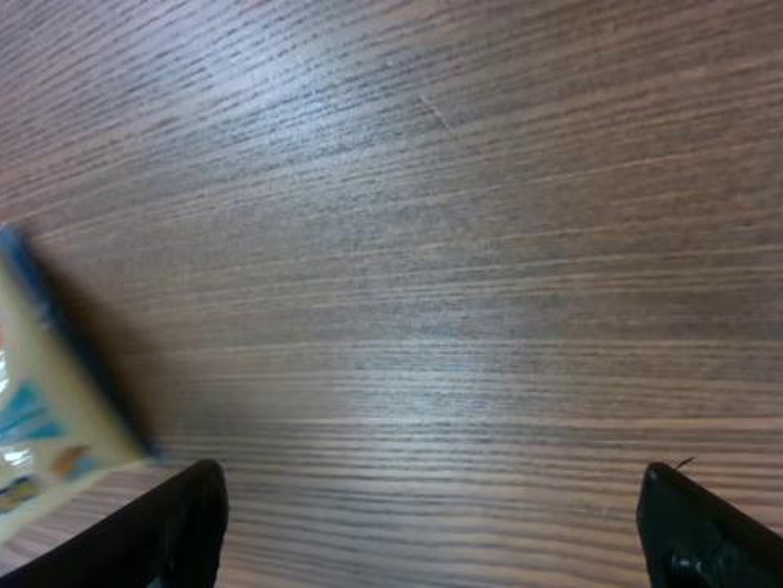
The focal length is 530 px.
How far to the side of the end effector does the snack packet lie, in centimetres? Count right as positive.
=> -19.5
